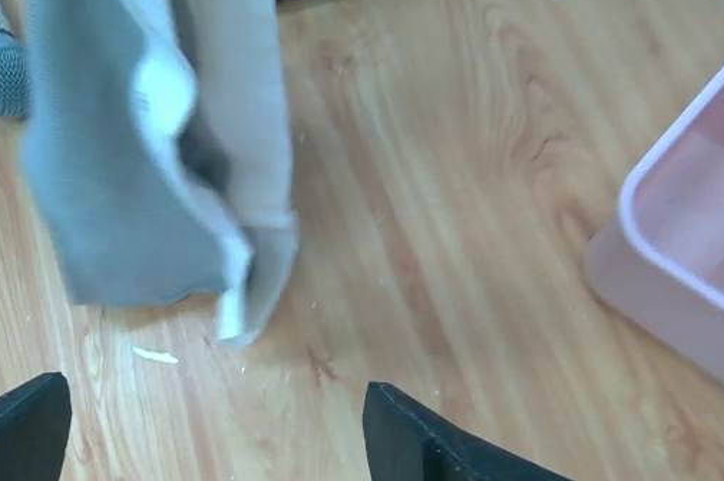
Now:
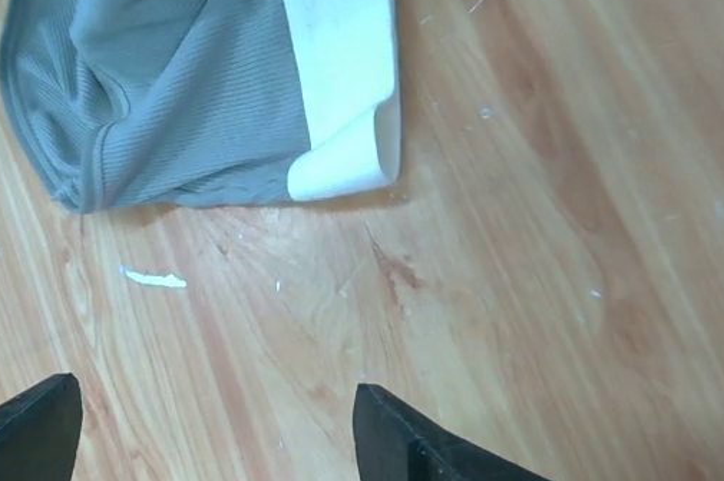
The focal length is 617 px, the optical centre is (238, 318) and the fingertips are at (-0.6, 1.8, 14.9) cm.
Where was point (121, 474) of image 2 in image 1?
out of view
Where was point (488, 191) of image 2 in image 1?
[381, 326]
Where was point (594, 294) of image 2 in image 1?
[436, 392]
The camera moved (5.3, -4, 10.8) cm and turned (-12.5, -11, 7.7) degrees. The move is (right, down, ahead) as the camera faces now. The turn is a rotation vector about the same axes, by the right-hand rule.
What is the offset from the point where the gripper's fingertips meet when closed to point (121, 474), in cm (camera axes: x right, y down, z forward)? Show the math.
Same point in image 1: out of view, so can't triangulate
Estimated depth ~ 26.5 cm
Right of the camera = (x - centre x) * depth / focal length = (121 - 238) * 26.5 / 617 = -5.0 cm
Down from the camera = (y - centre y) * depth / focal length = (474 - 318) * 26.5 / 617 = 6.7 cm
Offset = (right, down, depth) - fingertips = (-5.0, 6.7, 26.5) - (-0.6, 1.8, 14.9) = (-4.4, 4.9, 11.6) cm
Between the fingers? no
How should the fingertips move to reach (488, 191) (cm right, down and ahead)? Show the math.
Same point in image 1: (381, 326)
Lens distortion: small
Corrected for the turn = (381, 326) rotated by (12.5, 11, -7.7) degrees = (509, 156)
Shift in y = 156 - 191 = -35 px
Pixels from centre = 156 - 318 = -162 px
Depth = (focal length * move down - pixels from centre * move ahead) / shift = (617 * (-4) - (-162) * 10.8) / (-35) = (-2468 - (-1749.6)) / (-35) = -718.4 / (-35) = 20.5 cm
Right of the camera = (x - centre x) * depth / focal length = (488 - 238) * 20.5 / 617 = 8.3 cm
Down from the camera = (y - centre y) * depth / focal length = (191 - 318) * 20.5 / 617 = -4.2 cm
Offset = (right, down, depth) - fingertips = (8.3, -4.2, 20.5) - (-0.6, 1.8, 14.9) = (8.9, -6.0, 5.6) cm
Between the fingers? no
